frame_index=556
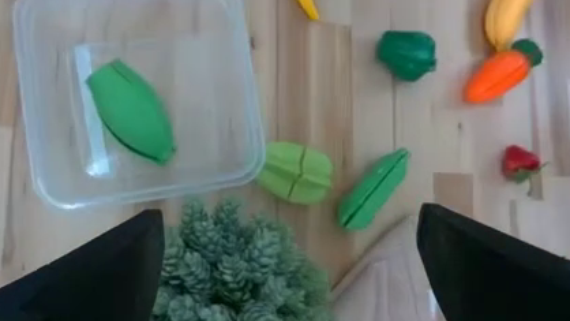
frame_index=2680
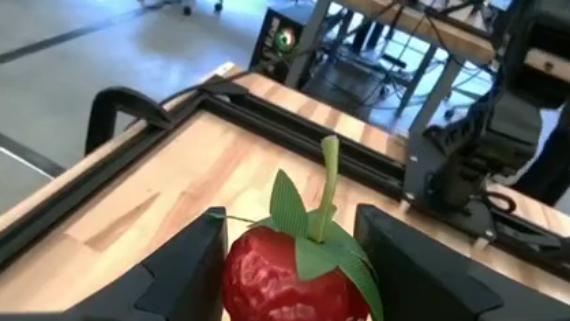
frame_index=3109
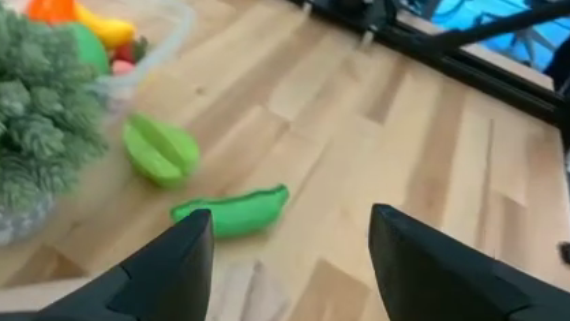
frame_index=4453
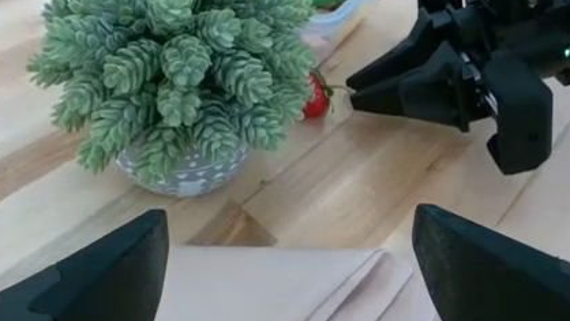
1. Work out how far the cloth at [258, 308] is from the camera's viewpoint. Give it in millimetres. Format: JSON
{"answer_mm": 211}
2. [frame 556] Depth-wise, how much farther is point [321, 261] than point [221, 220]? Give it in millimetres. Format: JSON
{"answer_mm": 123}
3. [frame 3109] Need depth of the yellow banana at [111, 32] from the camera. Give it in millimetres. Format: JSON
{"answer_mm": 435}
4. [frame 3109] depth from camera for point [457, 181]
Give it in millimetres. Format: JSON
{"answer_mm": 501}
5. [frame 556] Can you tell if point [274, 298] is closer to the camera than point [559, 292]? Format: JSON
{"answer": false}
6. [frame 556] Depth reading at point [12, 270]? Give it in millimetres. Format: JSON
{"answer_mm": 340}
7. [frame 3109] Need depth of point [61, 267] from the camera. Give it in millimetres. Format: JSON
{"answer_mm": 285}
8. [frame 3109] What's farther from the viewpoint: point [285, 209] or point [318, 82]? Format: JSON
{"answer": "point [318, 82]"}
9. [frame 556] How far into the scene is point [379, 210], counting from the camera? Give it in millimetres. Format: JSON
{"answer_mm": 440}
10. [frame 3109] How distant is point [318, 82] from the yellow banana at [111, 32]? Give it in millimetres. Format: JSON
{"answer_mm": 256}
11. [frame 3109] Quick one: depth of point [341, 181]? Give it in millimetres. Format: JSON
{"answer_mm": 439}
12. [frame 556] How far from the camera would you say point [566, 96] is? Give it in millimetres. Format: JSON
{"answer_mm": 524}
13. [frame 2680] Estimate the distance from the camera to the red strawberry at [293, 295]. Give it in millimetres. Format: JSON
{"answer_mm": 85}
